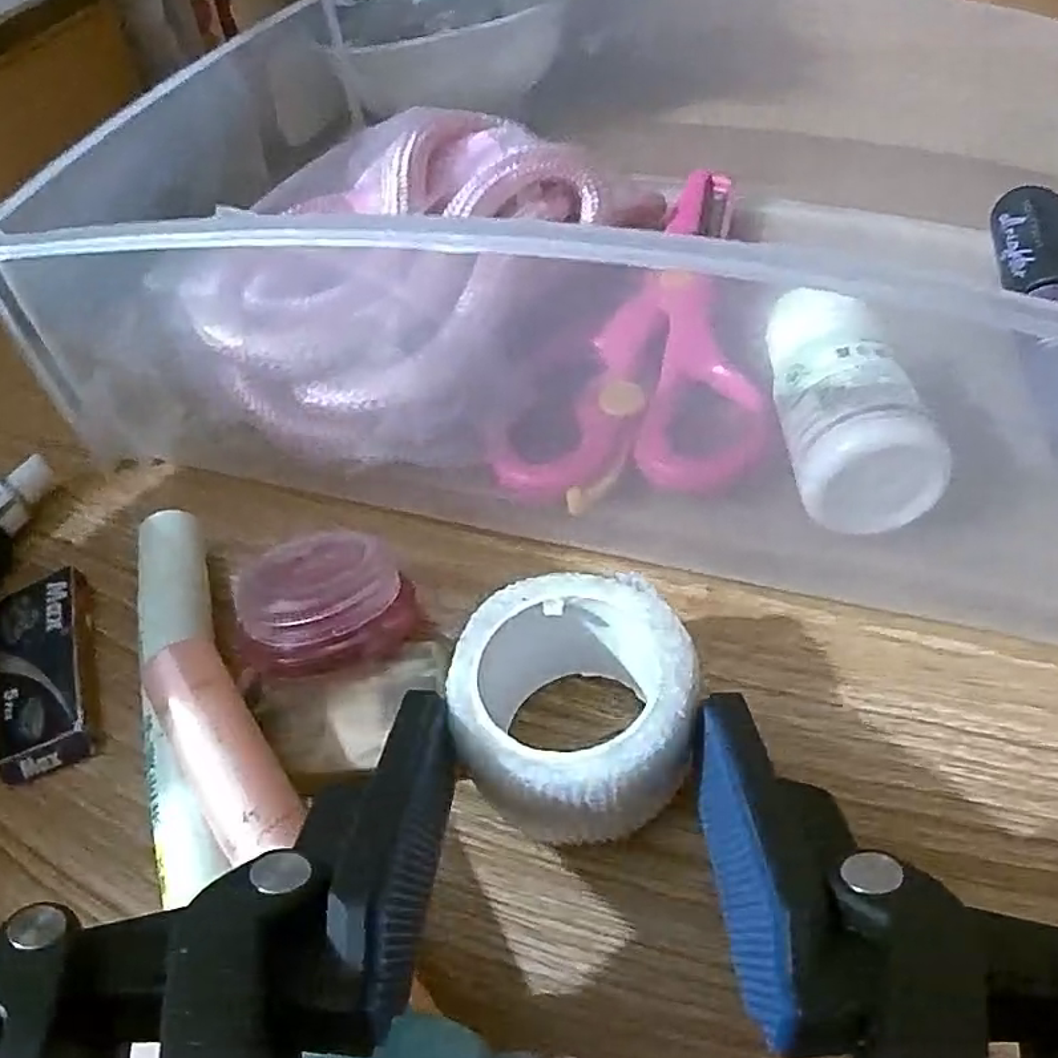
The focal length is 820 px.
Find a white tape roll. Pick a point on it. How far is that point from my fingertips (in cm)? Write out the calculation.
Where the fingertips would meet: at (574, 743), depth ~ 12.9 cm
White tape roll: at (549, 628), depth ~ 12.9 cm
Ahead = object depth - fingertip depth = 12.9 - 12.9 = 0.0 cm
Right of the fingertips ~ -0.4 cm
Down from the fingertips ~ -1.9 cm
Straight-line distance = sqrt(ahead**2 + right**2 + down**2) = sqrt(0.0**2 + (-0.4)**2 + (-1.9)**2) = 1.9 cm
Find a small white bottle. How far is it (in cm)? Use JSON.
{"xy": [865, 447], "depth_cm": 11.5}
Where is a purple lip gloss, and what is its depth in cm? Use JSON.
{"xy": [1044, 261], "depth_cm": 16.9}
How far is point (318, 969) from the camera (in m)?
0.069
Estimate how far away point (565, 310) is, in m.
0.113
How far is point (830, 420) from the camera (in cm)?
11.3
